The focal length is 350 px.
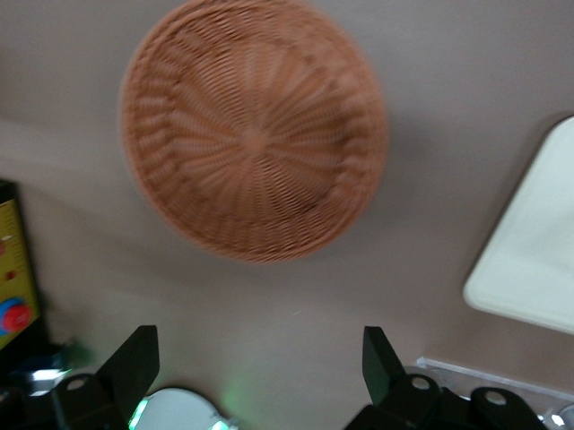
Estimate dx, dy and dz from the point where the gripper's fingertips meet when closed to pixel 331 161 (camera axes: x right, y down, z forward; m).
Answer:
(0.062, -0.122, 0.255)

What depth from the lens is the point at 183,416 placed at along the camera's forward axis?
61.4 cm

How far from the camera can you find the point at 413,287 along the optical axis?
1.603 feet

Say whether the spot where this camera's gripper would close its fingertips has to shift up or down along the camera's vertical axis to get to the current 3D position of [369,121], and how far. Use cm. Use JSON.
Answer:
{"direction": "up", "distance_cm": 15.4}

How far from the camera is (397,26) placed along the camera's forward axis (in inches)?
14.03

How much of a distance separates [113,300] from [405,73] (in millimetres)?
562

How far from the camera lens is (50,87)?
1.454 ft

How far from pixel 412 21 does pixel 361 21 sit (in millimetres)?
51

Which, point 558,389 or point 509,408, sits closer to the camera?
point 509,408

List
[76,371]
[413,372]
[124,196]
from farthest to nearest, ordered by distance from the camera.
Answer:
[76,371]
[413,372]
[124,196]

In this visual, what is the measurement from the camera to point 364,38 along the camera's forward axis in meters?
0.37

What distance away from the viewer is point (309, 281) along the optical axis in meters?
0.51

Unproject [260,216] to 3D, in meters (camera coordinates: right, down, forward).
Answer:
(-0.038, -0.004, 0.460)

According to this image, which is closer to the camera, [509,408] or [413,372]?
[509,408]

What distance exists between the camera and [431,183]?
421 mm

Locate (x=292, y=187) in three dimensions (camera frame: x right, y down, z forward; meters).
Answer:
(0.004, -0.040, 0.438)

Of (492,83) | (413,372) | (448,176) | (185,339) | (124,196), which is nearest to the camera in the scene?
(492,83)

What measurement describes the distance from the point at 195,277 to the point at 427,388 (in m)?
0.48

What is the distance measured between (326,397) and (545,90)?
55.4 cm

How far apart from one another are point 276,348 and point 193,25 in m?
0.48

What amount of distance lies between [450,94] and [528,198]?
157mm

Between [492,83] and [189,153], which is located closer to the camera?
[492,83]

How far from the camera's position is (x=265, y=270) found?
1.691ft

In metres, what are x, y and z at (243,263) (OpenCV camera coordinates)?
(-0.068, 0.066, 0.517)

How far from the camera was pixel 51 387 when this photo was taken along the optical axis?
608mm

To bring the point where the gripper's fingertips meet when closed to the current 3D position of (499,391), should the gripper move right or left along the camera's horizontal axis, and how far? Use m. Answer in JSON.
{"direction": "right", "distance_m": 0.071}

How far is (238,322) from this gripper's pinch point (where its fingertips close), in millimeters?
426
